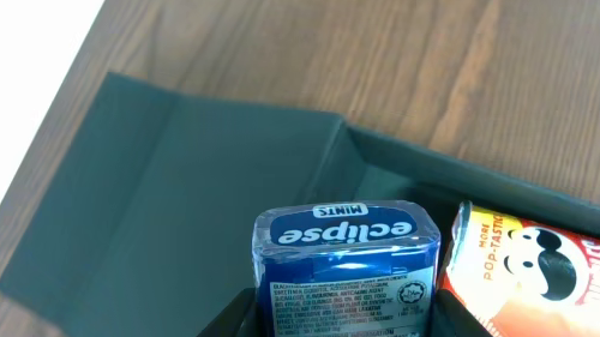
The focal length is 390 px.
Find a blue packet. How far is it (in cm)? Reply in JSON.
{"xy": [346, 254], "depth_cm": 7.6}
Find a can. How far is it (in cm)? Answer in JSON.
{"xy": [575, 298], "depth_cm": 17.5}
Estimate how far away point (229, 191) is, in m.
0.24
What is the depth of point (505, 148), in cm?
26.3
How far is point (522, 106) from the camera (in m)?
0.27
